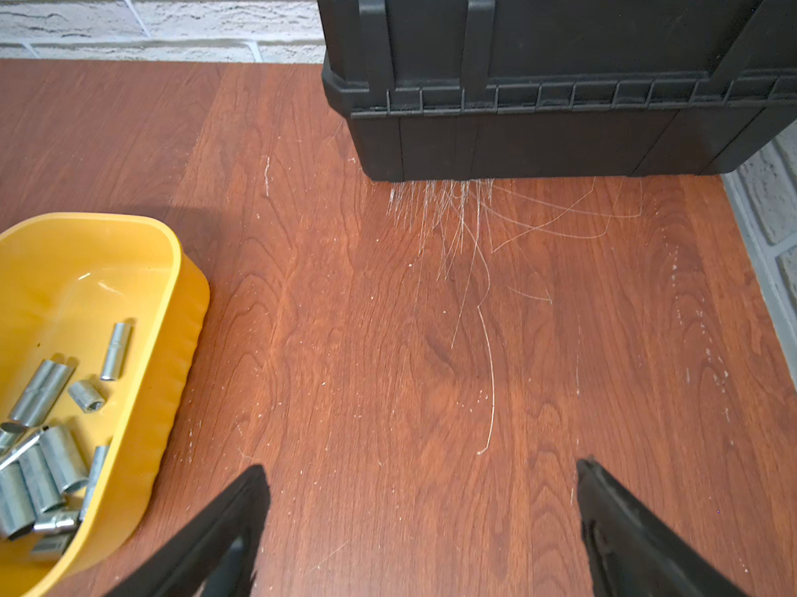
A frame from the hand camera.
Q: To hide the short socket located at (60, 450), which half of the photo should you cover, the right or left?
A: Left
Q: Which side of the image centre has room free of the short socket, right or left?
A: Right
